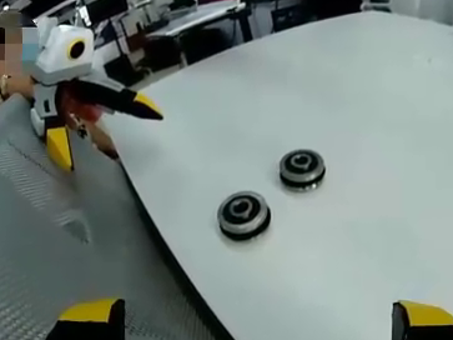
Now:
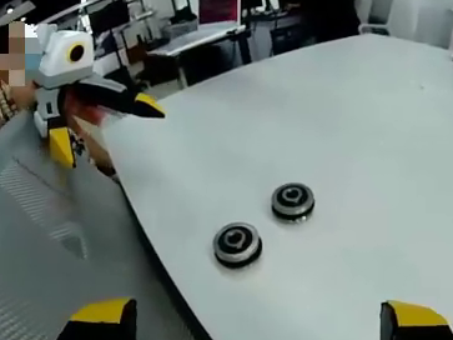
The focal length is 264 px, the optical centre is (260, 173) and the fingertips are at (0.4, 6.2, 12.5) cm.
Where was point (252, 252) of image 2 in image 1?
[260, 223]
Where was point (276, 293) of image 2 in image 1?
[284, 265]
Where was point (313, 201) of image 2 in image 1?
[324, 168]
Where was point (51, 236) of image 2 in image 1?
[52, 220]
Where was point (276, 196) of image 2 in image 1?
[284, 163]
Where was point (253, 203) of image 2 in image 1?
[260, 172]
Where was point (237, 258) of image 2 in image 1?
[244, 229]
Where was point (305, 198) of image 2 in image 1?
[314, 164]
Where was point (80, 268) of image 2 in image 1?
[83, 252]
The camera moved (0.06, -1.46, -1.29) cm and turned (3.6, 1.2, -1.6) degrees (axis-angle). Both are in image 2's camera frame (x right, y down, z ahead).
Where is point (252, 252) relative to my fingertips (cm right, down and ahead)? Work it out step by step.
Same point in image 1: (260, 223)
Lens distortion: too large to triangulate
Estimated depth: about 22.4 cm
Right of the camera: about -0.6 cm
Down from the camera: about 6.9 cm
From the fingertips = (right, down, depth) - fingertips = (-0.6, 6.9, 22.4) - (0.4, 6.2, 12.5) = (-1.0, 0.7, 9.9) cm
Between the fingers? no
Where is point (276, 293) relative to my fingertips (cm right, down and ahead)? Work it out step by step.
Same point in image 1: (284, 265)
Lens distortion: too large to triangulate
Estimated depth: about 20.2 cm
Right of the camera: about 1.4 cm
Down from the camera: about 9.8 cm
From the fingertips = (right, down, depth) - fingertips = (1.4, 9.8, 20.2) - (0.4, 6.2, 12.5) = (1.0, 3.6, 7.7) cm
Between the fingers? no
